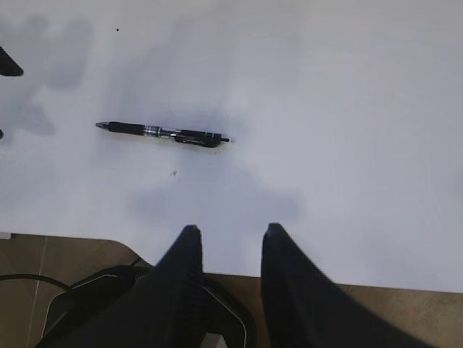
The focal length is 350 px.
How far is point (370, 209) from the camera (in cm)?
35.0
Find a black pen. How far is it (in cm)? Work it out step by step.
Position in the image: (205, 139)
Opposite edges: (97, 126), (225, 142)
Span in the image = sqrt((225 - 97)^2 + (142 - 126)^2) = 129 px
True span: about 14.2 cm
Distance from the camera = focal length * true span / span in the image = 350 * 14.2 / 129 = 38.5 cm
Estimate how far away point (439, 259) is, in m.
0.34
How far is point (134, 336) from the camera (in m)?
0.06
